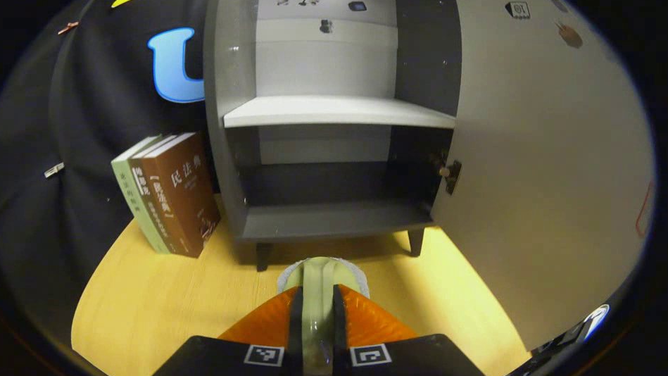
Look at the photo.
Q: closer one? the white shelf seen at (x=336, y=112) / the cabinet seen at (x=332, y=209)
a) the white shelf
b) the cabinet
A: a) the white shelf
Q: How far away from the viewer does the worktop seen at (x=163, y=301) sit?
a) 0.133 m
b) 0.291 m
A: b) 0.291 m
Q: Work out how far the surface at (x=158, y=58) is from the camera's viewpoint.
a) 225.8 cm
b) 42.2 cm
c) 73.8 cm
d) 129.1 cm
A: b) 42.2 cm
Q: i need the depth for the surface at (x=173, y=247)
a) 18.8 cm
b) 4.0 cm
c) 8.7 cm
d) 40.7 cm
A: d) 40.7 cm
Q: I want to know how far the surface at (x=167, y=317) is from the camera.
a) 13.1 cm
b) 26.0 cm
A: b) 26.0 cm
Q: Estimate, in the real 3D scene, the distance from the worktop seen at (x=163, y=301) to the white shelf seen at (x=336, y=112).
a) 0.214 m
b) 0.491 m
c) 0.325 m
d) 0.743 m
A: b) 0.491 m
